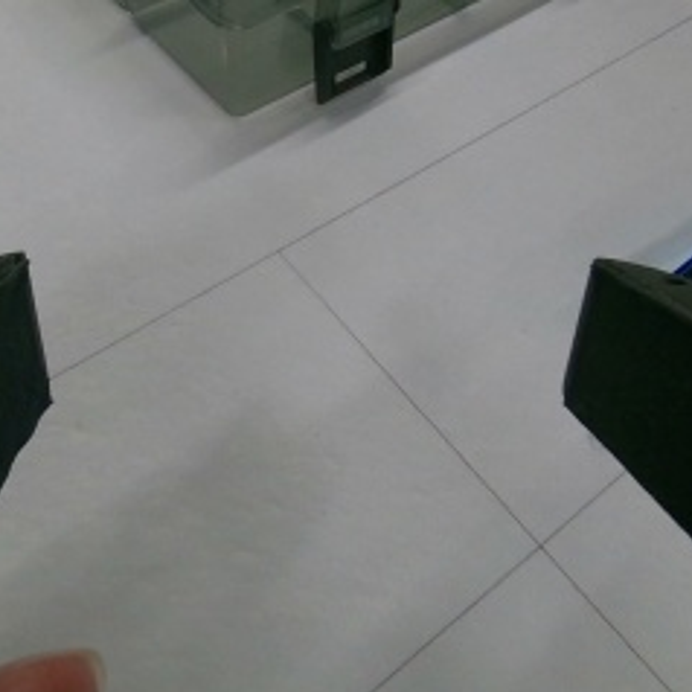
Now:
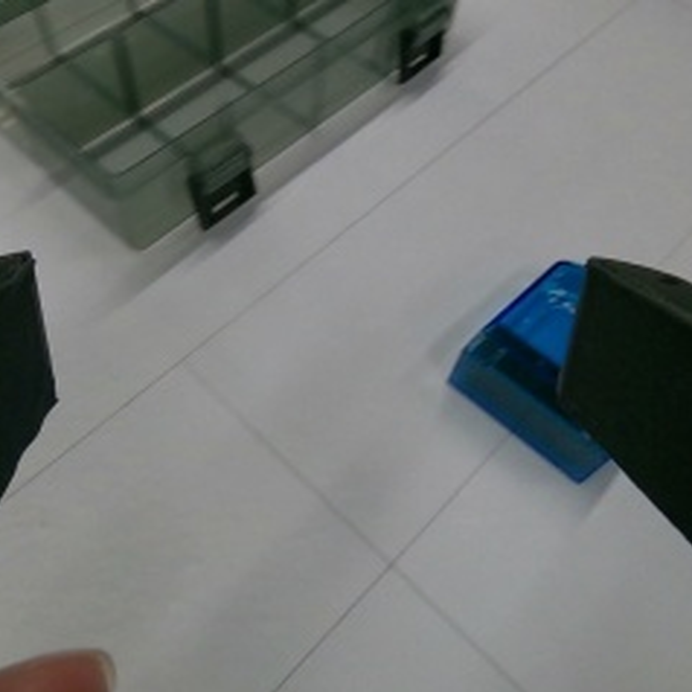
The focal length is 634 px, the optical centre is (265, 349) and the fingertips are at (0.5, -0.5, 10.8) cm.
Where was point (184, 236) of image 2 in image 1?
[293, 109]
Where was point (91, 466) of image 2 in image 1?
[152, 362]
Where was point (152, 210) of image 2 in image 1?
[260, 68]
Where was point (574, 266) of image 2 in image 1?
out of view
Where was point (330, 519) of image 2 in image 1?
[461, 475]
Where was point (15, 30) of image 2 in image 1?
out of view
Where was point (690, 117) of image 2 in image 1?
out of view
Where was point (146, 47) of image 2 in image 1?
out of view
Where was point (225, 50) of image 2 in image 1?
out of view
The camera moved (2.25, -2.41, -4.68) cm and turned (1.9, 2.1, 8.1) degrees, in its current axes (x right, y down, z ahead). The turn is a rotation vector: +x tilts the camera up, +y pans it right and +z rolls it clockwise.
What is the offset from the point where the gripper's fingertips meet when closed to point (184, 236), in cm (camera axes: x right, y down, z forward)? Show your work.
Match in image 1: (293, 109)
Lens distortion: small
Without the rotation = (293, 109) rotated by (-1.9, -2.1, -8.1) degrees = (237, 133)
Parallax in y = 133 − 236 = -103 px
Pixels from centre = 133 − 349 = -216 px
Depth = (focal length × move down − pixels from centre × move ahead) / parallax = (634 × (-2.41) − (-216) × (-4.68)) / (-103) = (-1527.94 − 1010.88) / (-103) = -2538.82 / (-103) = 24.6 cm
Right of the camera = (x − centre x) × depth / focal length = (184 − 265) × 24.6 / 634 = -3.1 cm
Down from the camera = (y − centre y) × depth / focal length = (236 − 349) × 24.6 / 634 = -4.4 cm
Offset = (right, down, depth) − fingertips = (-3.1, -4.4, 24.6) − (0.5, -0.5, 10.8) = (-3.6, -3.9, 13.8) cm
Would the fingertips close on that exact spot? no
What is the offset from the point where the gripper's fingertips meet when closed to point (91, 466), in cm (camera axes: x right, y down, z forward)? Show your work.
Match in image 1: (152, 362)
Lens distortion: small
Without the rotation = (152, 362) rotated by (-1.9, -2.1, -8.1) degrees = (132, 401)
Parallax in y = 401 − 466 = -65 px
Pixels from centre = 401 − 349 = 52 px
Depth = (focal length × move down − pixels from centre × move ahead) / parallax = (634 × (-2.41) − 52 × (-4.68)) / (-65) = (-1527.94 − (-243.36)) / (-65) = -1284.58 / (-65) = 19.8 cm
Right of the camera = (x − centre x) × depth / focal length = (91 − 265) × 19.8 / 634 = -5.4 cm
Down from the camera = (y − centre y) × depth / focal length = (466 − 349) × 19.8 / 634 = 3.7 cm
Offset = (right, down, depth) − fingertips = (-5.4, 3.7, 19.8) − (0.5, -0.5, 10.8) = (-5.9, 4.2, 9.0) cm
Would the fingertips close on that exact spot? no
